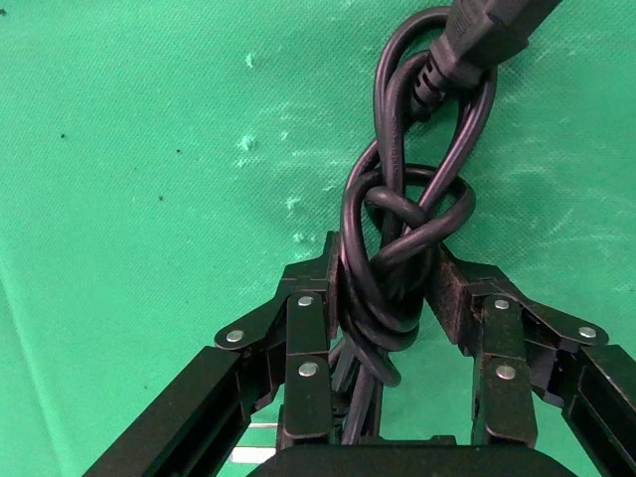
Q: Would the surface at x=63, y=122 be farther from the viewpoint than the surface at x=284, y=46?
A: Yep
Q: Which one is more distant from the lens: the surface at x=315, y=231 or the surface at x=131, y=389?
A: The surface at x=131, y=389
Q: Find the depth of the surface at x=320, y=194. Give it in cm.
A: 18.9 cm
